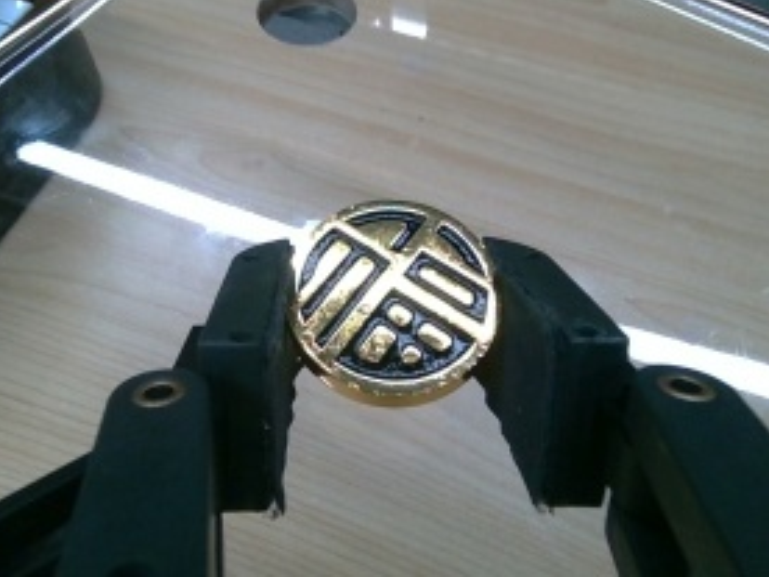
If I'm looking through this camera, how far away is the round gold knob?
3.3 inches
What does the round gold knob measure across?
1.1 inches
